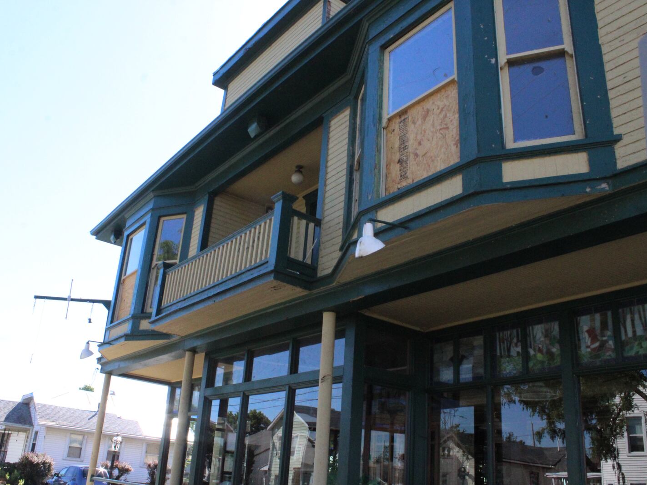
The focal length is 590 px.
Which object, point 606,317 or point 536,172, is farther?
point 606,317

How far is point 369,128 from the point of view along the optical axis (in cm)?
672

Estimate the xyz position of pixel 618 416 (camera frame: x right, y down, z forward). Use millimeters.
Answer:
(2937, 1732, 5843)

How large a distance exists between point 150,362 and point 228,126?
5.61 metres

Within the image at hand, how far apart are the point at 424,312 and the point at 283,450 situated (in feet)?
9.22

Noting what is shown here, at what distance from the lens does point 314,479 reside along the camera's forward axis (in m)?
6.81

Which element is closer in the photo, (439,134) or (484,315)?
(439,134)

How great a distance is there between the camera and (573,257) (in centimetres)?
549

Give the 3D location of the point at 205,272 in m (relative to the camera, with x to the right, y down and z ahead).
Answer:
(-1.85, 0.46, 9.22)

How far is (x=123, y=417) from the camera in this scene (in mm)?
40379

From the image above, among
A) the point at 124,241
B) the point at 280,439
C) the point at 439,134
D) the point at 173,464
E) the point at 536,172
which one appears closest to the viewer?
the point at 536,172

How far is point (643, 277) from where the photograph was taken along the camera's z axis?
580cm

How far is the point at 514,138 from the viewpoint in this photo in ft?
16.8

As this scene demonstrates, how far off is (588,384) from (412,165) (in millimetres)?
2968

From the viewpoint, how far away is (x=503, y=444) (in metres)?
6.83

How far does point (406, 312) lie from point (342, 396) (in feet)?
4.36

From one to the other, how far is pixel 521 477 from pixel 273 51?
9175mm

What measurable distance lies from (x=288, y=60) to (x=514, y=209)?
4.89m

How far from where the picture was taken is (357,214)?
6.48m

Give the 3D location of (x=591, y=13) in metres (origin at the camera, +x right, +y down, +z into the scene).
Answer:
(2.42, -2.06, 5.29)

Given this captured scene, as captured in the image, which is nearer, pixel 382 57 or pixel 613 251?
pixel 613 251

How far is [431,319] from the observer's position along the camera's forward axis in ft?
25.4

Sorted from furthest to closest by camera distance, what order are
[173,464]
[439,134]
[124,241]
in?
[124,241] → [173,464] → [439,134]
